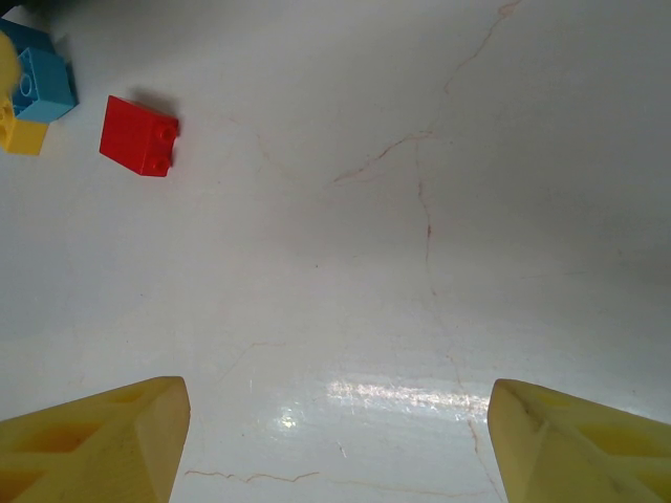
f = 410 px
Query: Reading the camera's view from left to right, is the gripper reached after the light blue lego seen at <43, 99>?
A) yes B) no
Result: A
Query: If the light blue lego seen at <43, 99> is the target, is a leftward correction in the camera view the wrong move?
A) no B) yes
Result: A
